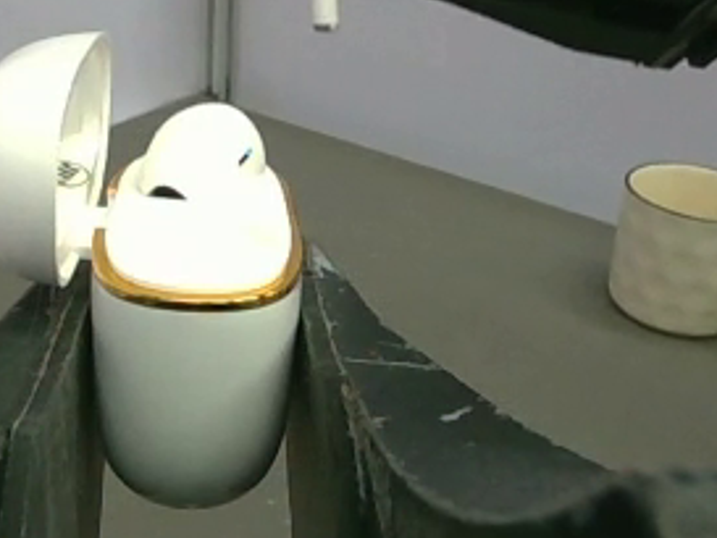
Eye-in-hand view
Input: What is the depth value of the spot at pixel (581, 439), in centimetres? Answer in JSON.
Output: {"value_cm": 60.3}
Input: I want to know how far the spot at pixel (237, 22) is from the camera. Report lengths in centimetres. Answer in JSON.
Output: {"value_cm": 105.5}
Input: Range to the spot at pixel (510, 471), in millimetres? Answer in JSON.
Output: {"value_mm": 76}
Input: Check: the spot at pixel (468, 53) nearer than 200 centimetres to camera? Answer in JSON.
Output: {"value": true}
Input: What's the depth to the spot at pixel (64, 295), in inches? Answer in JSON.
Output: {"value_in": 4.6}
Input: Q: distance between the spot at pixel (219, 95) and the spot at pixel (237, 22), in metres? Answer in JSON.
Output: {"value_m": 0.085}
